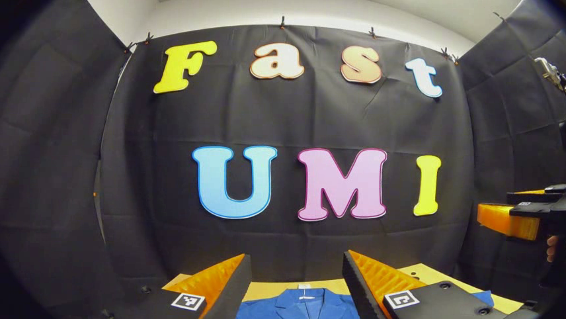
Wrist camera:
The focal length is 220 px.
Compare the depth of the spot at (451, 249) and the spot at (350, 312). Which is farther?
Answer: the spot at (451, 249)
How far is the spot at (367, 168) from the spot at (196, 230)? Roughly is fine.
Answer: 0.77 meters
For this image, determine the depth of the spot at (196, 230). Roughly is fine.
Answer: 0.78 meters
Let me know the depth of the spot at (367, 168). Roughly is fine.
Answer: 0.82 meters
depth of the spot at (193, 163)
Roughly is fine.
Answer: 0.81 meters
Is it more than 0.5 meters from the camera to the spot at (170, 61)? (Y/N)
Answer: Y
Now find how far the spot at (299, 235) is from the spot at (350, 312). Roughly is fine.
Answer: 0.42 meters
